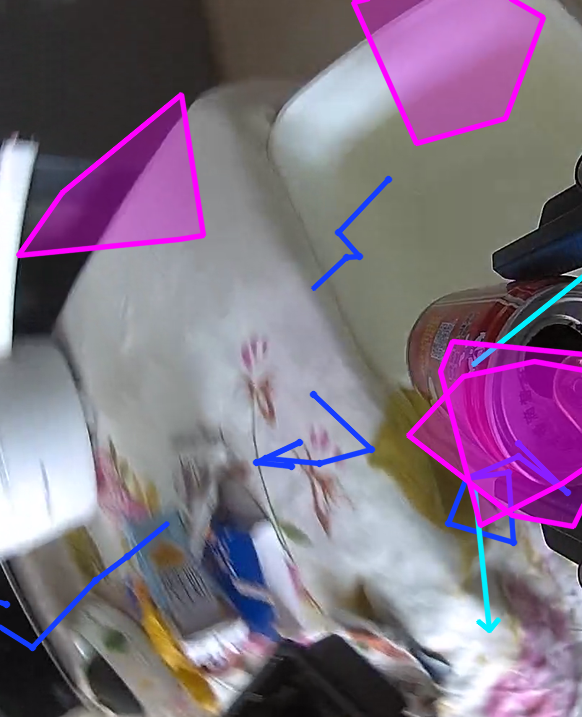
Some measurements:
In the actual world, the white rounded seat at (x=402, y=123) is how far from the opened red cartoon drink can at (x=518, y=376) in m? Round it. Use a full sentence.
The estimated distance from the opened red cartoon drink can at (x=518, y=376) to the white rounded seat at (x=402, y=123) is 0.33 m.
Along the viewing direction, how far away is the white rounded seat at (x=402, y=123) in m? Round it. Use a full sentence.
The camera is separated from the white rounded seat at (x=402, y=123) by 0.34 m.
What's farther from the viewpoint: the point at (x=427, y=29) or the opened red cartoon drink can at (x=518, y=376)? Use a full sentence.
In terms of distance to the camera, between the point at (x=427, y=29) and the opened red cartoon drink can at (x=518, y=376) the larger belongs to the point at (x=427, y=29).
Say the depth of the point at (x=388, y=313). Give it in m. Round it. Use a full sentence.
The image puts the point at (x=388, y=313) at a depth of 0.30 m.
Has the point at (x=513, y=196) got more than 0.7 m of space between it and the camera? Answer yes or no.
No.
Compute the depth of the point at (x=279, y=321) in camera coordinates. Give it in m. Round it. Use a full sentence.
The camera's distance to the point at (x=279, y=321) comes out to 0.25 m.
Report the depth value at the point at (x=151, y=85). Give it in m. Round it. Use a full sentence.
The distance between the lens and the point at (x=151, y=85) is 0.51 m.
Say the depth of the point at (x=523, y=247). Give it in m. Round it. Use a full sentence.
In camera coordinates, the point at (x=523, y=247) has a depth of 0.09 m.
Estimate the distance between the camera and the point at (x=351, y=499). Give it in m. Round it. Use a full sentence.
The depth at the point at (x=351, y=499) is 0.24 m.
